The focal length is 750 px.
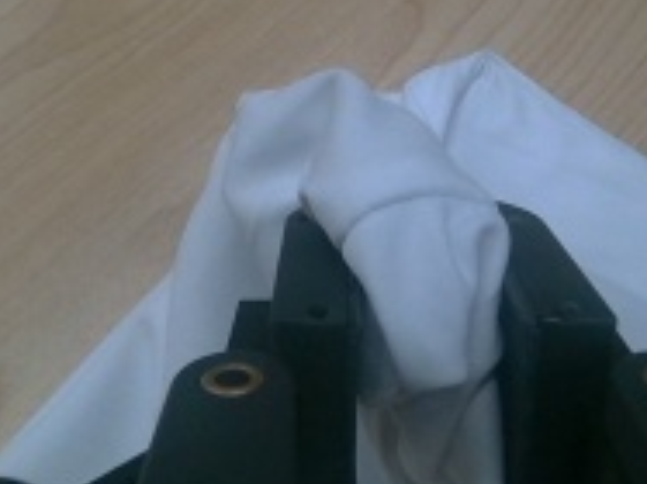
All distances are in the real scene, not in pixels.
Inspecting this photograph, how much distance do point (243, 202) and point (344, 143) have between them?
0.86 inches

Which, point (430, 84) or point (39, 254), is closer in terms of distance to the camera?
point (39, 254)

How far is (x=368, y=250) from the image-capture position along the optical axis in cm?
8.4

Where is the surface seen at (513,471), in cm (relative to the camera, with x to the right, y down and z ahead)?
(2.0, 2.4, 7.9)

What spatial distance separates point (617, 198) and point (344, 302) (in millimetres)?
110

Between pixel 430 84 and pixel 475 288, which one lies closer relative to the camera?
pixel 475 288

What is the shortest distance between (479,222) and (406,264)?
0.011m

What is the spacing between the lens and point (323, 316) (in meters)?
0.079

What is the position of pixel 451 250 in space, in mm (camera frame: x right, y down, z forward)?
(14, 1, 85)

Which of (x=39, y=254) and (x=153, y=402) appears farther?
(x=39, y=254)

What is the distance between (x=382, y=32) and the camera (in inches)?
7.40

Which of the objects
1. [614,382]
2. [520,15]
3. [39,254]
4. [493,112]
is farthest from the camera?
[520,15]

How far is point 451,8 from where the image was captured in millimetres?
194

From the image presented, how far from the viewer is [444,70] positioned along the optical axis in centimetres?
17.9

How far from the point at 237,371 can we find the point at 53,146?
0.110 m

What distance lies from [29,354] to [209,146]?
0.189ft

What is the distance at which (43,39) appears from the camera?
0.177 meters

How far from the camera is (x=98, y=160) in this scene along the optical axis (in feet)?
0.541

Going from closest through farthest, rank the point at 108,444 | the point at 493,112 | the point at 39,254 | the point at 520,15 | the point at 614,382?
the point at 614,382, the point at 108,444, the point at 39,254, the point at 493,112, the point at 520,15

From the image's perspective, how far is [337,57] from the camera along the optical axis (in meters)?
0.183

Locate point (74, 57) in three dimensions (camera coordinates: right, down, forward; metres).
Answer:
(-0.058, -0.043, 0.176)

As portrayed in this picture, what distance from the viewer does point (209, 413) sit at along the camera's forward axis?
6.7 centimetres

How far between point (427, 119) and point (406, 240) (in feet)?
0.302
